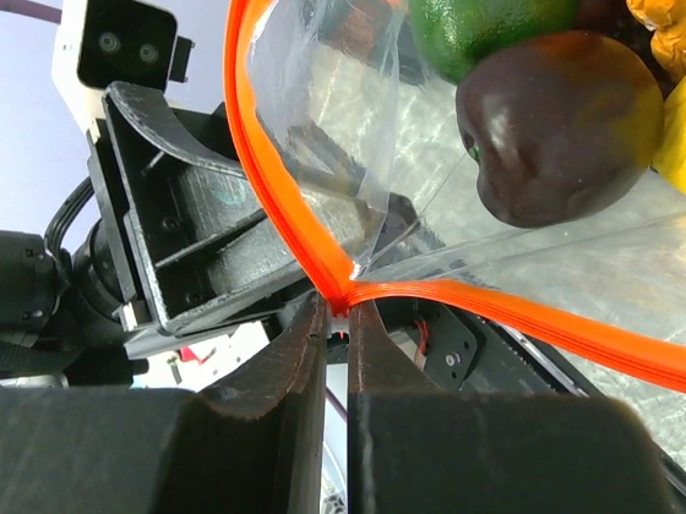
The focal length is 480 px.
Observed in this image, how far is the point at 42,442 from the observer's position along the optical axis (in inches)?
1.29

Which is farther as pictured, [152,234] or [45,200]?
[45,200]

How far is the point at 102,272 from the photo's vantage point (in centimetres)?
22.3

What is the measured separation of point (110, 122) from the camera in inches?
7.24

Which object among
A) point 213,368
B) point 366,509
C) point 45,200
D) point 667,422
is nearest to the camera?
point 366,509

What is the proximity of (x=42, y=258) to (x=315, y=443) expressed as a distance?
20.5 centimetres

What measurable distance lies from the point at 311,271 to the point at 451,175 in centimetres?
27.0

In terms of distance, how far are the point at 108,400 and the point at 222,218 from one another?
143 millimetres

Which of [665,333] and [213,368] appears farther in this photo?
[213,368]

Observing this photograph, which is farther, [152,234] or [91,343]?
[91,343]

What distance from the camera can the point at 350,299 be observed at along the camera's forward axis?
139 mm

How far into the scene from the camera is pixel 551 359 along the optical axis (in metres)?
0.351

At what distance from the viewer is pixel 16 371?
0.238 m

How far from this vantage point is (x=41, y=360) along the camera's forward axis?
245mm

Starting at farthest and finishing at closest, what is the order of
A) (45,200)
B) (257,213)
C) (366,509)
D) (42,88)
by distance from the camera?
(45,200) > (42,88) > (257,213) > (366,509)

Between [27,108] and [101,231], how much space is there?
14.95 inches

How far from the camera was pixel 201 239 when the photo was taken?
0.580 feet

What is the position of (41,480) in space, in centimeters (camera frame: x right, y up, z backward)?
(-1.9, -1.4, -3.1)

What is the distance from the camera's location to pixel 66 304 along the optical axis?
9.58 inches

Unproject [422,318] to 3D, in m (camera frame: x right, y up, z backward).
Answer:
(0.076, -0.059, -0.461)

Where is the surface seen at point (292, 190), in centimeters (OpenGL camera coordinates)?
(-1.6, 2.1, -15.1)

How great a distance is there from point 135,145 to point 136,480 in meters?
0.178

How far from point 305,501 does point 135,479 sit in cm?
4.9
